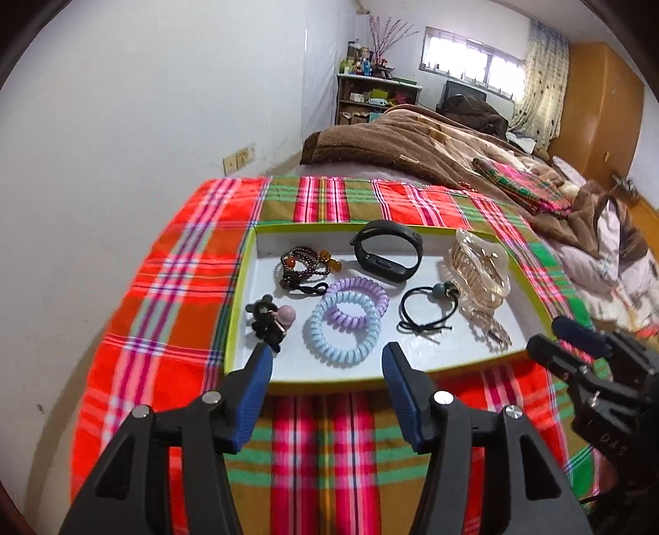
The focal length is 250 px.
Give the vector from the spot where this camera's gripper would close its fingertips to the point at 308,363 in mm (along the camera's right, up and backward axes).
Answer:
(-12, -23, -44)

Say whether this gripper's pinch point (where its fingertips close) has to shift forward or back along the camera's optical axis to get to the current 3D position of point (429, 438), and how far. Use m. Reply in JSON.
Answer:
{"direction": "back", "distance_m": 0.069}

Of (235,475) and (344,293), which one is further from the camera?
(344,293)

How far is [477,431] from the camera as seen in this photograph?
0.200ft

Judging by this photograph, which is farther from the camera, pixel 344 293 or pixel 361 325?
pixel 344 293

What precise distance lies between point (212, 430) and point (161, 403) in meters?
0.123

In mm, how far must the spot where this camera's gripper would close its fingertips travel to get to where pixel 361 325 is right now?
68

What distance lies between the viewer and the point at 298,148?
5.212ft

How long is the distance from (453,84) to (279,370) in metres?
2.752

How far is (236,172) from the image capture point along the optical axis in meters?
1.090

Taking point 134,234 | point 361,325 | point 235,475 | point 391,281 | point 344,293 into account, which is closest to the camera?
point 235,475

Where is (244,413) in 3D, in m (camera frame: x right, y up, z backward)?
(-0.027, -0.044, -0.074)

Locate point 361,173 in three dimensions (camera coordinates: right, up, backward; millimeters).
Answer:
(69, 208, -449)

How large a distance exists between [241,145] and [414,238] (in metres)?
1.161

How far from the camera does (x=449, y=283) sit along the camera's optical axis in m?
0.214

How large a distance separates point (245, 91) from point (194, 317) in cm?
117.8

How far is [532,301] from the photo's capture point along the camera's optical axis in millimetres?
197

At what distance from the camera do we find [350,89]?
1.834 meters

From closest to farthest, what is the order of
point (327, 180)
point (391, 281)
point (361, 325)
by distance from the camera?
point (361, 325)
point (391, 281)
point (327, 180)

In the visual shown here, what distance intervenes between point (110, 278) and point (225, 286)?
73.0 cm

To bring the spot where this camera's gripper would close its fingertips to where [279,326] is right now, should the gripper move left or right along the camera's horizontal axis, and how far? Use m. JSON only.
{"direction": "left", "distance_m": 0.033}

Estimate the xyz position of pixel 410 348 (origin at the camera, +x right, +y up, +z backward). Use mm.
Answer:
(67, -51, -186)

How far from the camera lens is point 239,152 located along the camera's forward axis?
1.046 metres

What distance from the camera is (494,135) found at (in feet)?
5.269

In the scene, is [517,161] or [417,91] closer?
[517,161]

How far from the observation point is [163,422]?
6.3cm

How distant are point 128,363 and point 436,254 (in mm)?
323
